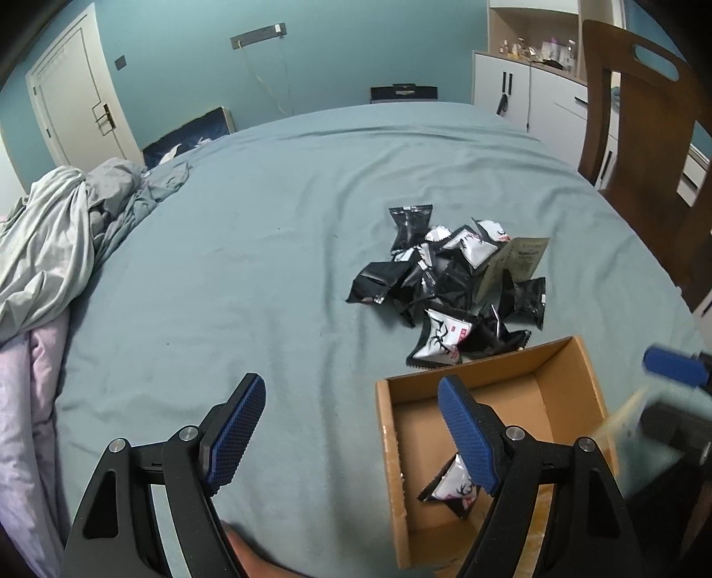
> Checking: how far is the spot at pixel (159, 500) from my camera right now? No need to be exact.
18 cm
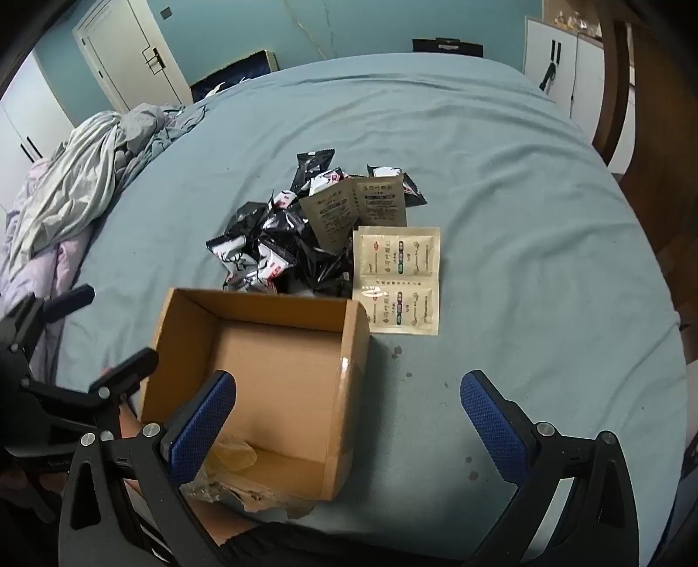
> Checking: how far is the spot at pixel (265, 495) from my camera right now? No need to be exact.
12 cm
